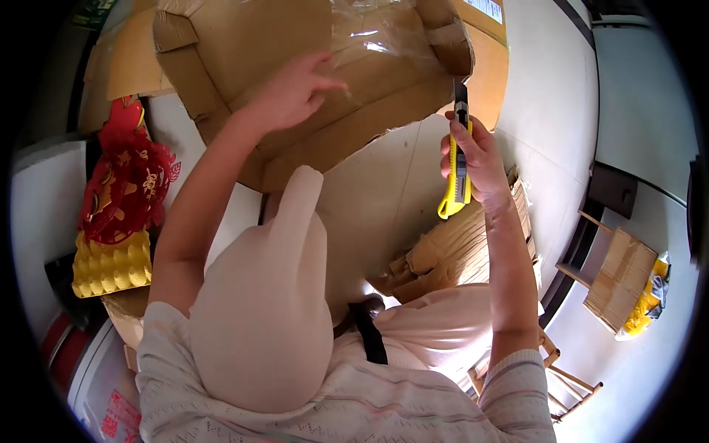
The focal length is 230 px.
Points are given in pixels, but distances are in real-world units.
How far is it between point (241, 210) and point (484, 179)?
46.0cm

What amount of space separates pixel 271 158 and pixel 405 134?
0.971 feet

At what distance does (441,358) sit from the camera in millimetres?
353

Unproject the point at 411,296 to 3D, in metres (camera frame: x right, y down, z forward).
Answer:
(0.129, 0.203, 0.521)

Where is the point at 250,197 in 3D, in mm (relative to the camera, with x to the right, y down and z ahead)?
(-233, -36, 454)

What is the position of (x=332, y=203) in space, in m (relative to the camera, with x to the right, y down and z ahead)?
(-0.062, -0.024, 0.537)

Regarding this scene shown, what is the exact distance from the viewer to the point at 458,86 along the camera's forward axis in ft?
0.77

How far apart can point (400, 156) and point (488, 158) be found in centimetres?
29.0

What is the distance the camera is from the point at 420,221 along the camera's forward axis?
1.844 ft

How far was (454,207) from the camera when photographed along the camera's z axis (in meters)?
0.31

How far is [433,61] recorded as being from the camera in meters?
0.34

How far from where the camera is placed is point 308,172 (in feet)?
1.00

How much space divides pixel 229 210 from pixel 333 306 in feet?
1.30

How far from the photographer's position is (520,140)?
0.52 metres

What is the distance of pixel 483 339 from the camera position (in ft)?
1.13

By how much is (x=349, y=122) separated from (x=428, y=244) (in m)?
0.31

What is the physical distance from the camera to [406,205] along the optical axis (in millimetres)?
548
